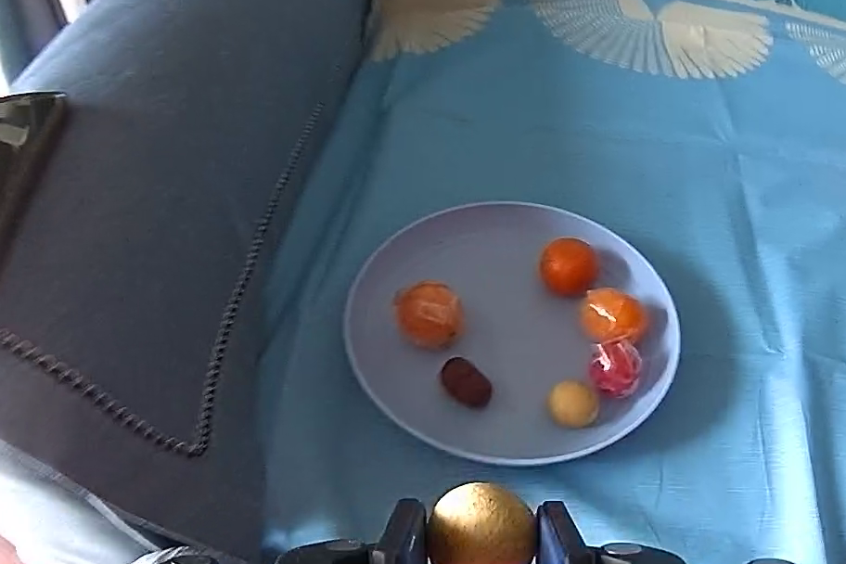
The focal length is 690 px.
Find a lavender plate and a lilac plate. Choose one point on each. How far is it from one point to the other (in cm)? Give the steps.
Lavender plate: pixel (374, 369), depth ≈ 37.8 cm
Lilac plate: pixel (374, 324), depth ≈ 39.8 cm
Offset in the image plane ≈ 2.6 cm
Depth offset = 39.8 - 37.8 = 2.0 cm
Distance = √(offset in the image plane² + depth offset²) = √(2.6² + 2.0²) = 3.3 cm
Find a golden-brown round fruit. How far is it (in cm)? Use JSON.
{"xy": [481, 535], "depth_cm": 13.0}
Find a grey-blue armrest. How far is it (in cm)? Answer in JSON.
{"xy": [162, 121], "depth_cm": 33.1}
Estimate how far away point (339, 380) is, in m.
0.380
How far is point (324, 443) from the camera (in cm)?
35.6
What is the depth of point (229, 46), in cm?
39.3
